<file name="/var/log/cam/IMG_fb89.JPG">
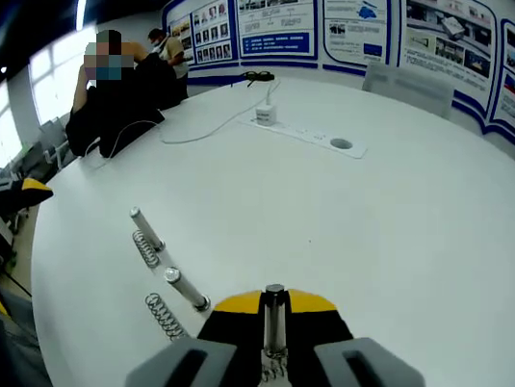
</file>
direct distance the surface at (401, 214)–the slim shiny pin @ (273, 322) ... 8 in
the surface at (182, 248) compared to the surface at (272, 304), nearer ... the surface at (272, 304)
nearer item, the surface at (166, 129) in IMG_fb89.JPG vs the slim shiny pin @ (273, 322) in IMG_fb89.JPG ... the slim shiny pin @ (273, 322) in IMG_fb89.JPG
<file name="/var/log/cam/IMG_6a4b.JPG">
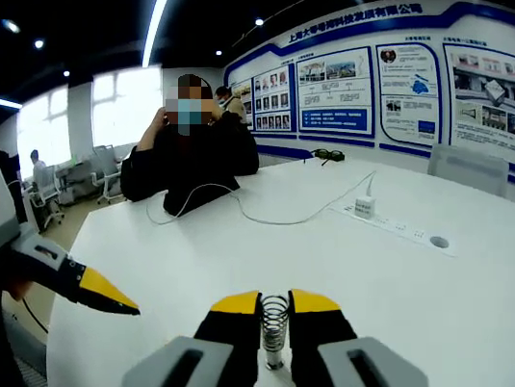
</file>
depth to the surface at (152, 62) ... 134 in
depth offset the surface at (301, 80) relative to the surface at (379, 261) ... 88 in
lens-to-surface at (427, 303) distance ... 6 in
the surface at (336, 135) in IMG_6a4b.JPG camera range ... 91 in
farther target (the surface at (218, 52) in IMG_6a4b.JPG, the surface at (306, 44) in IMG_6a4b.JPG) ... the surface at (218, 52) in IMG_6a4b.JPG
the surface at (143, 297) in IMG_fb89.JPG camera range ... 6 in
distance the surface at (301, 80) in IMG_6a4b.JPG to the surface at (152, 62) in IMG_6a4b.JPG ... 136 in
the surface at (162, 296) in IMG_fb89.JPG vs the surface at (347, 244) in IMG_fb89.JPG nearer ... the surface at (162, 296) in IMG_fb89.JPG
